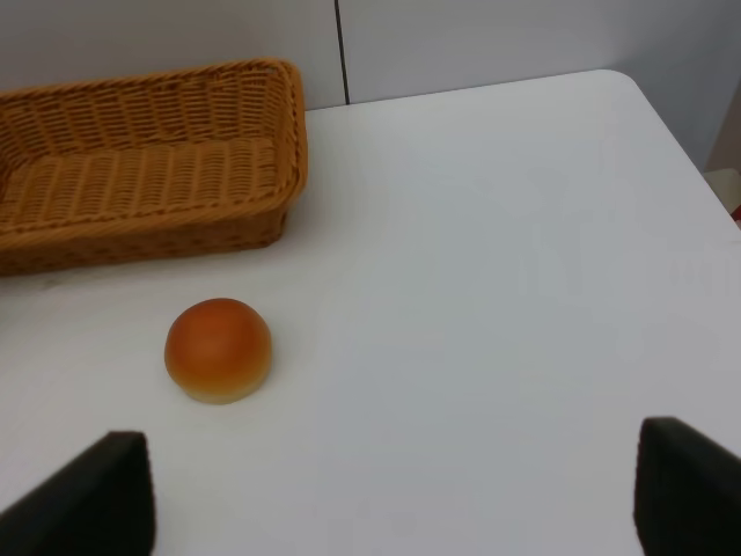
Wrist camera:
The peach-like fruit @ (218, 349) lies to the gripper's left.
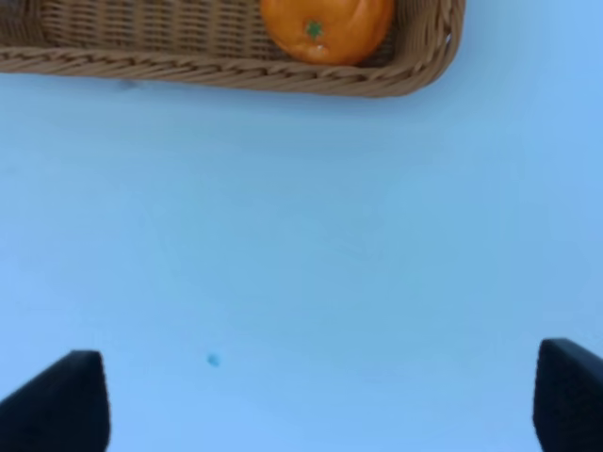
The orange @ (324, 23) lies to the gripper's right.
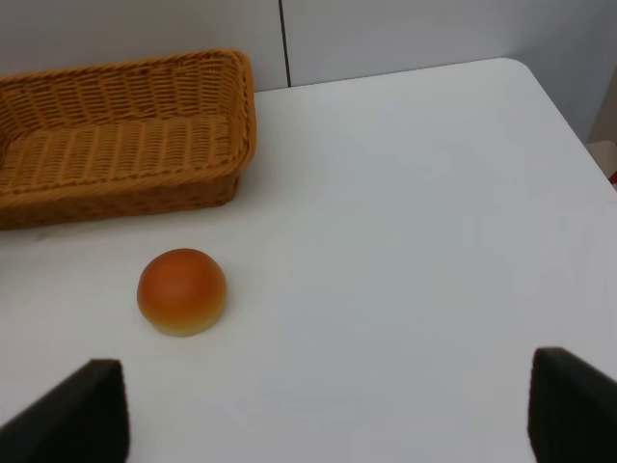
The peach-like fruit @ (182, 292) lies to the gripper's left.
